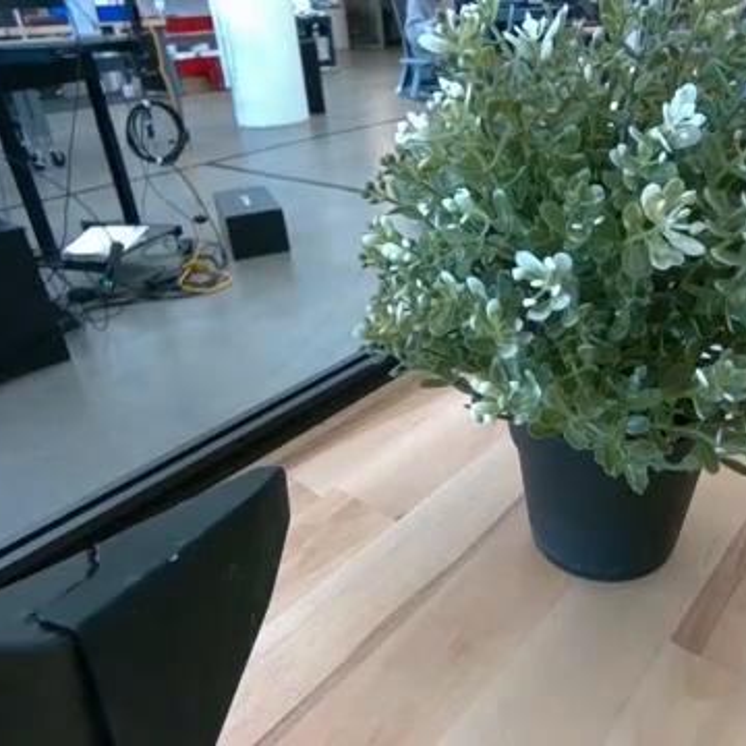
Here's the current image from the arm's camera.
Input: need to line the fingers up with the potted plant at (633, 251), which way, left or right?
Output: right
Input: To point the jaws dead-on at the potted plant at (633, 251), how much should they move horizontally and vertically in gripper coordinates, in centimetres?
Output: 3.3 to the right; 2.6 up
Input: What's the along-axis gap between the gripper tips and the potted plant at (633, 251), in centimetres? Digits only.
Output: 8.3
